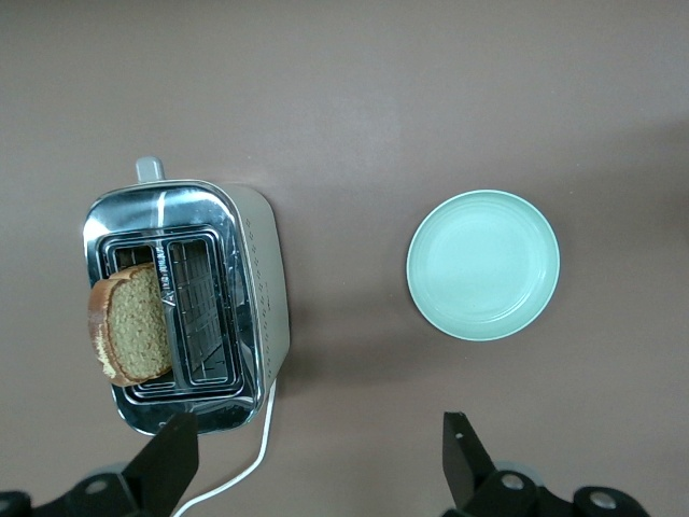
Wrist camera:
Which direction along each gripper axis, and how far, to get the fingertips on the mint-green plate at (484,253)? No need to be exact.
0.19 m to the right, 0.04 m up, 0.40 m forward
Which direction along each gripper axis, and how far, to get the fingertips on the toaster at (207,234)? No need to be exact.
0.12 m to the left, 0.07 m up, 0.22 m forward
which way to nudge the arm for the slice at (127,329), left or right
left
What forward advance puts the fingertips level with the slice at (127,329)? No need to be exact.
~0.20 m
